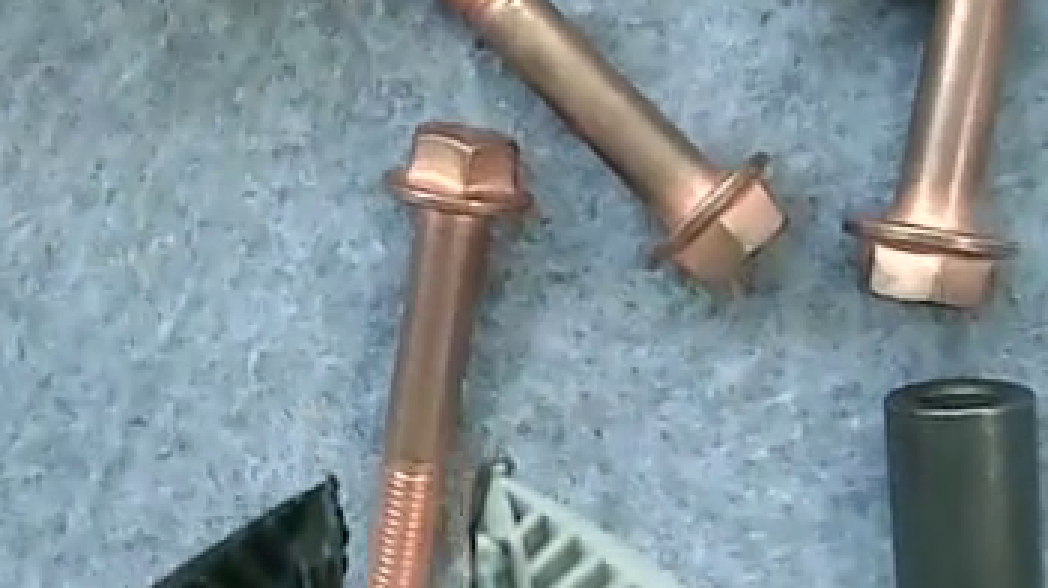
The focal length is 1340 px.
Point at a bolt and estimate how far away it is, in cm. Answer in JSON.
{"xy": [431, 359], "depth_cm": 18.6}
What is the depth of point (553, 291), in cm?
18.6
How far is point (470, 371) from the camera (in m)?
0.190
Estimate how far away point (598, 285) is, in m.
0.184
